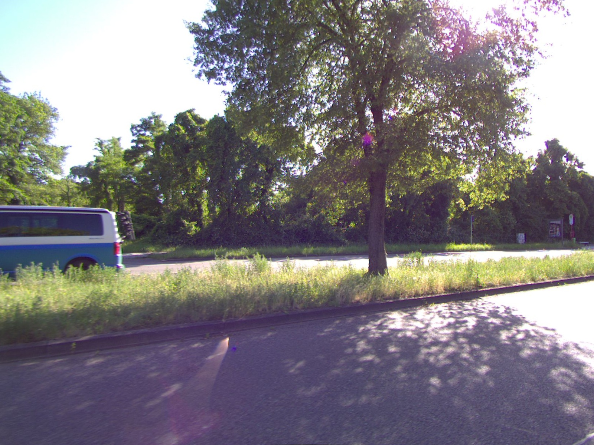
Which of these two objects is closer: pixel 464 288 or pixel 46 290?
pixel 46 290

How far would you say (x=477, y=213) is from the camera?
4502cm

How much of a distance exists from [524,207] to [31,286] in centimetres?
5330

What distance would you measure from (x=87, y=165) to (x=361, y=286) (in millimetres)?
54763

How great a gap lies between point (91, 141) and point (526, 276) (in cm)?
6059

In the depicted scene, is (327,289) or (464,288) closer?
(327,289)

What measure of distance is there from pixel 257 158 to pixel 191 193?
6040 mm

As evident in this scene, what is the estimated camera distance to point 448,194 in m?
37.4

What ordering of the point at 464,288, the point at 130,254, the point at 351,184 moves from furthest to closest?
the point at 130,254 > the point at 351,184 > the point at 464,288

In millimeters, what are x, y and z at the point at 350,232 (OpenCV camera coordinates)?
(5149, 918, 35002)

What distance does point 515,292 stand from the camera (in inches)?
321

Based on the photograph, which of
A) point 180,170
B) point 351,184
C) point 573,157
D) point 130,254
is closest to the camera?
point 351,184

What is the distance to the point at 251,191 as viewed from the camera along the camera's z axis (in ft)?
96.5

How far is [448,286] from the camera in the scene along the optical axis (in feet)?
25.6

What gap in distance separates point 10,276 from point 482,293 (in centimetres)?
1076

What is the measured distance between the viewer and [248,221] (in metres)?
29.6

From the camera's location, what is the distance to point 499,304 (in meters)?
6.96

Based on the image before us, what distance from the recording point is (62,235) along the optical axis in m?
9.21

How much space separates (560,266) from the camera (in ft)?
35.2

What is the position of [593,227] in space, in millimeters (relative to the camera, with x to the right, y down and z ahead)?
(43675, 632, 52233)

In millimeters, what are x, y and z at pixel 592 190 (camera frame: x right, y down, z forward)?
(41271, -4370, 49527)

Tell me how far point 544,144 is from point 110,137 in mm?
63616

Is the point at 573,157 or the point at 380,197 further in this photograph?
the point at 573,157
